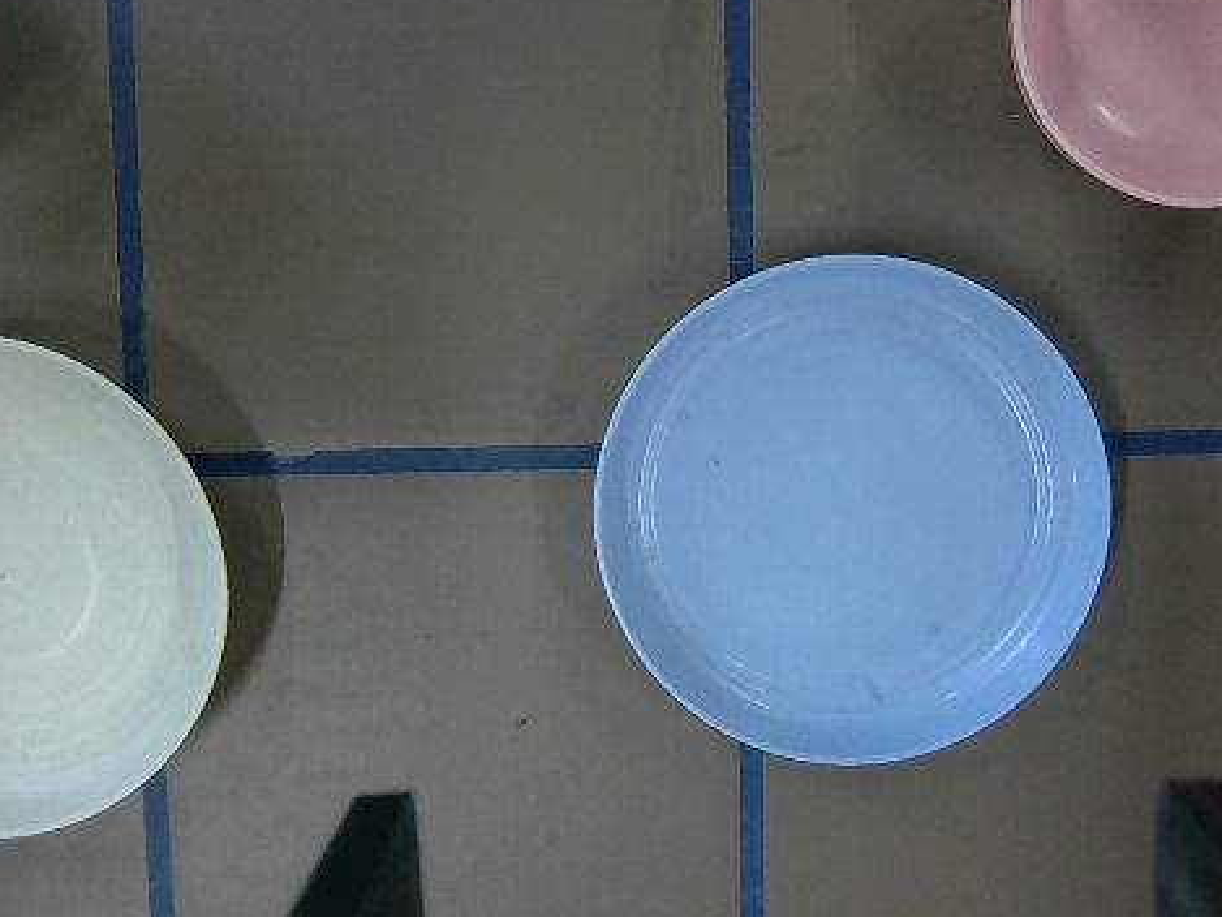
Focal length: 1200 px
the blue plate at x=850, y=493 real width	20.3cm.
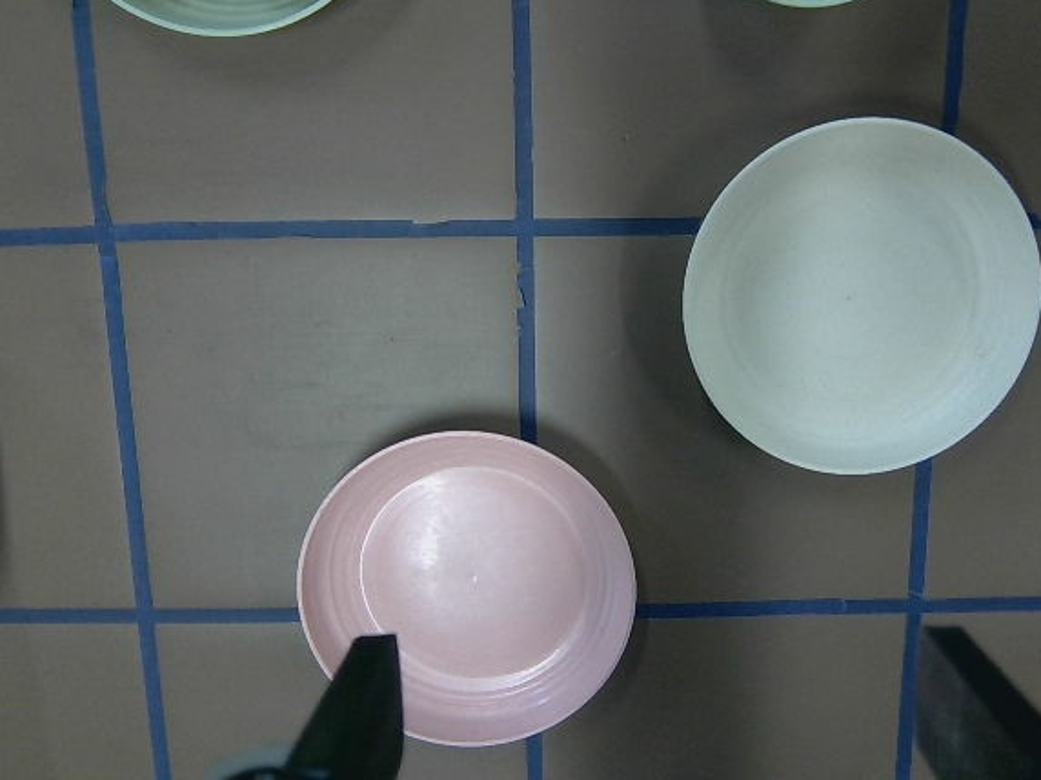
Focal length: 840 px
the cream plate at x=863, y=288 real width	20.0cm.
